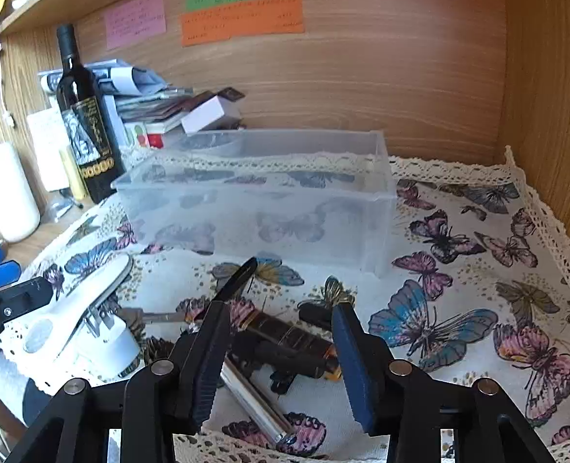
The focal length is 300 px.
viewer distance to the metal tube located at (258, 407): 14.7 cm
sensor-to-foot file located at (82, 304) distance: 20.0 cm
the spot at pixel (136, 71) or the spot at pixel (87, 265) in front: the spot at pixel (87, 265)
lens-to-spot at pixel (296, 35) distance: 39.0 cm
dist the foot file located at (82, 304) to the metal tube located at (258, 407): 16.5 cm
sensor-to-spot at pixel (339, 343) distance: 10.0 cm
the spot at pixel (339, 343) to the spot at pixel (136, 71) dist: 48.2 cm
